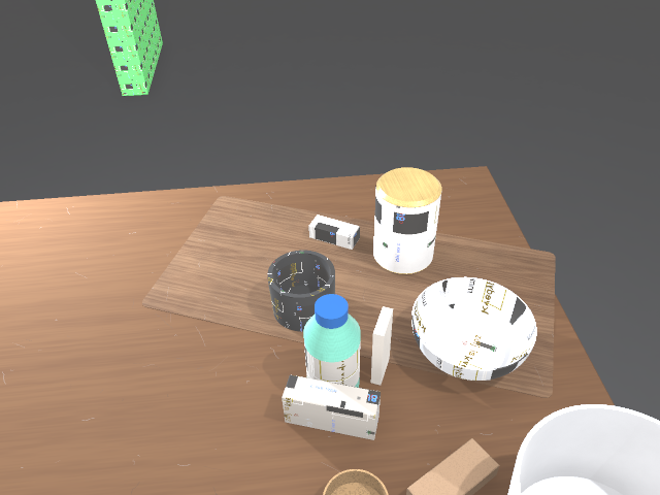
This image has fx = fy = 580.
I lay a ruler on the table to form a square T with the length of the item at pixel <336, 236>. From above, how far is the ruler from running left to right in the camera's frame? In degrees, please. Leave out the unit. 64
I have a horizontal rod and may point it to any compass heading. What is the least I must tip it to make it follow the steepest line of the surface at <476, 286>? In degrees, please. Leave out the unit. 80
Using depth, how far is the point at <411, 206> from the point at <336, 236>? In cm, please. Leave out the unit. 14
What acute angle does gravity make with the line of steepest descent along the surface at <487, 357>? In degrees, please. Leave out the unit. 90
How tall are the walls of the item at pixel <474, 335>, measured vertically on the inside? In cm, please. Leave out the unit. 4
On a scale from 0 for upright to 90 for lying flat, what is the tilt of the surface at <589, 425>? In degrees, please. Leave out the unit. 4
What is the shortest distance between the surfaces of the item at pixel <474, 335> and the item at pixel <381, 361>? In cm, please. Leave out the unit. 2
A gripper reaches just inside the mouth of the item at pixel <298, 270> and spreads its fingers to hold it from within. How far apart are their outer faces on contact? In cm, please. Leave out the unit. 6
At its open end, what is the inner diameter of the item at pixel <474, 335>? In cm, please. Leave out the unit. 12
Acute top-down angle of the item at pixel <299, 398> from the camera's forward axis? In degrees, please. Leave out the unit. 76
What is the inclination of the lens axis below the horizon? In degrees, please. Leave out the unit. 42
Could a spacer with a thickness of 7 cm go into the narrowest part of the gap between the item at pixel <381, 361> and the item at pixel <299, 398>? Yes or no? No
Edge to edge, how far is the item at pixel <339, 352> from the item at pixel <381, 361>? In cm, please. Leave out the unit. 1
